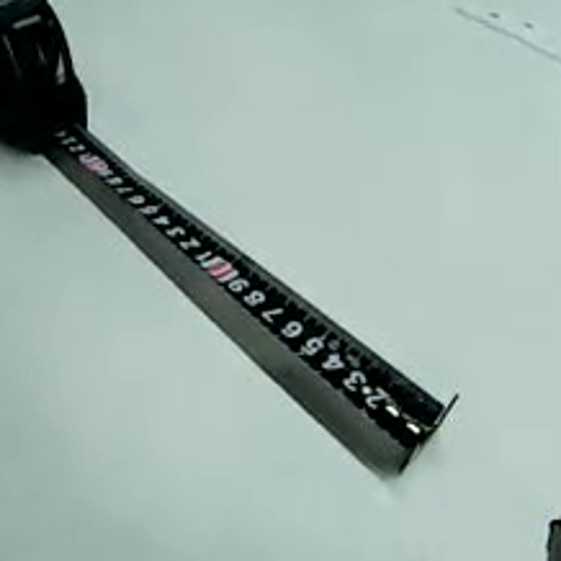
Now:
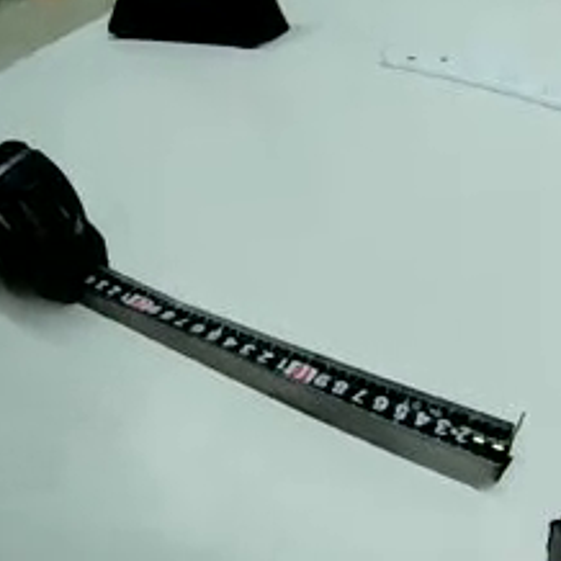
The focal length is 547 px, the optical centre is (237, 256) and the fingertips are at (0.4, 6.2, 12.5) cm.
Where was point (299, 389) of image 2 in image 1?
[209, 287]
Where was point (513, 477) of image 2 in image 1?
[420, 473]
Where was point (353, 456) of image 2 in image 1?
[242, 378]
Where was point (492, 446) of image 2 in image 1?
[406, 424]
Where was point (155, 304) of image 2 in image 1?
[108, 168]
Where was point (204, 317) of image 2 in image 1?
[149, 191]
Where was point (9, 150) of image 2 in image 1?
out of view
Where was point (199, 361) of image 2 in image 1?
[124, 232]
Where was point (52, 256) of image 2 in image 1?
[26, 99]
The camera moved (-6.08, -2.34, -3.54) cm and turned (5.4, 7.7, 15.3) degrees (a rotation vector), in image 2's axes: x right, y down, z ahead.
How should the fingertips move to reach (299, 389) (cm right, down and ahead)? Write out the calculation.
Same point in image 1: (209, 287)
Lens distortion: small
Corrected for the turn = (209, 287) rotated by (-5.4, -7.7, -15.3) degrees = (151, 356)
Disparity in x = 151 - 299 = -148 px
Pixels from centre = 151 - 237 = -86 px
Depth = (focal length * move right - pixels from centre * move ahead) / disparity = (547 * (-6.08) - (-86) * (-3.54)) / (-148) = (-3325.76 - 304.44) / (-148) = -3630.2 / (-148) = 24.5 cm
Right of the camera ~ 2.9 cm
Down from the camera ~ 6.2 cm
From the fingertips = (right, down, depth) - fingertips = (2.9, 6.2, 24.5) - (0.4, 6.2, 12.5) = (2.5, 0.0, 12.0) cm
Would closing now pinch that exact spot? no
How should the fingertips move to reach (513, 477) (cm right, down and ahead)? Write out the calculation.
Same point in image 1: (420, 473)
Lens distortion: too large to triangulate
Estimated depth ~ 20.2 cm
Right of the camera ~ 12.0 cm
Down from the camera ~ 9.6 cm
From the fingertips = (right, down, depth) - fingertips = (12.0, 9.6, 20.2) - (0.4, 6.2, 12.5) = (11.6, 3.4, 7.7) cm
Would closing now pinch that exact spot? no
